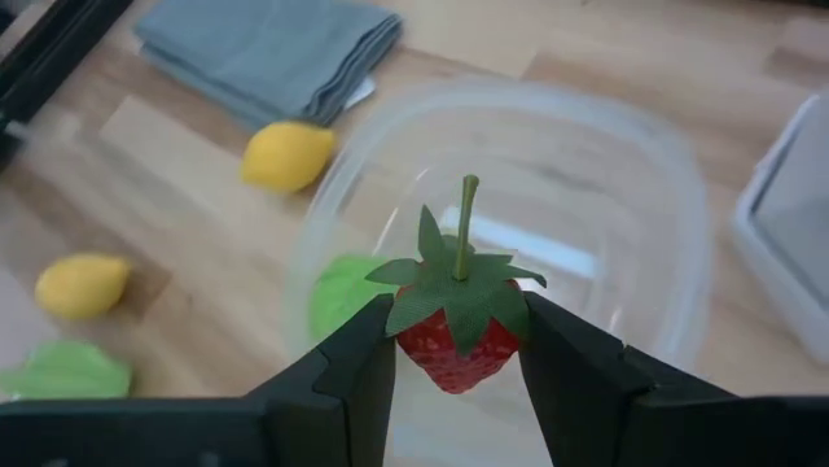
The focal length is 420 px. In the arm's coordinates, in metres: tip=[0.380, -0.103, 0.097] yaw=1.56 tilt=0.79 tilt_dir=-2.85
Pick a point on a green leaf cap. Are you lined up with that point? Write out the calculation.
Green leaf cap: pixel (456, 283)
Where the gripper would land if lowered straight down: (456, 307)
Error right in the image ≈ 0.002 m
Error up in the image ≈ 0.003 m
Image right, in the arm's axes = (cos(yaw), sin(yaw)) = (cos(1.56), sin(1.56)) = (0.011, 1.000)
Image up, in the arm's axes = (-sin(yaw), cos(yaw)) = (-1.000, 0.011)
Move = error right × image right + error up × image up = 0.002 × (0.011, 1.000) + 0.003 × (-1.000, 0.011) = (-0.003, 0.002) m
Goal = tip + move = (0.380, -0.103) + (-0.003, 0.002) = (0.377, -0.101) m
Length of the move = √((-0.003)² + 0.002²) = 0.004 m
Lined up (within 0.02 m)? 0.004 < 0.02, so yes
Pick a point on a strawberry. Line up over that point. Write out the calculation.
Strawberry: pixel (456, 323)
Where the gripper would land if lowered straight down: (456, 307)
Error right in the image ≈ 0.003 m
Error up in the image ≈ -0.007 m
Image right, in the arm's axes = (cos(yaw), sin(yaw)) = (cos(1.56), sin(1.56)) = (0.011, 1.000)
Image up, in the arm's axes = (-sin(yaw), cos(yaw)) = (-1.000, 0.011)
Move = error right × image right + error up × image up = 0.003 × (0.011, 1.000) + (-0.007) × (-1.000, 0.011) = (0.007, 0.003) m
Goal = tip + move = (0.380, -0.103) + (0.007, 0.003) = (0.387, -0.100) m
Length of the move = √(0.007² + 0.003²) = 0.008 m
Already lined up (within 0.02 m)? 0.008 < 0.02, so yes
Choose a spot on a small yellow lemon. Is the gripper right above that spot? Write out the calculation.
Small yellow lemon: pixel (289, 149)
Where the gripper would land if lowered straight down: (456, 307)
Error right in the image ≈ -0.113 m
Error up in the image ≈ 0.119 m
Image right, in the arm's axes = (cos(yaw), sin(yaw)) = (cos(1.56), sin(1.56)) = (0.011, 1.000)
Image up, in the arm's axes = (-sin(yaw), cos(yaw)) = (-1.000, 0.011)
Move = error right × image right + error up × image up = -0.113 × (0.011, 1.000) + 0.119 × (-1.000, 0.011) = (-0.120, -0.112) m
Goal = tip + move = (0.380, -0.103) + (-0.120, -0.112) = (0.260, -0.215) m
Length of the move = √((-0.120)² + (-0.112)²) = 0.164 m
Lined up (within 0.02 m)? 0.164 ≥ 0.02, so no
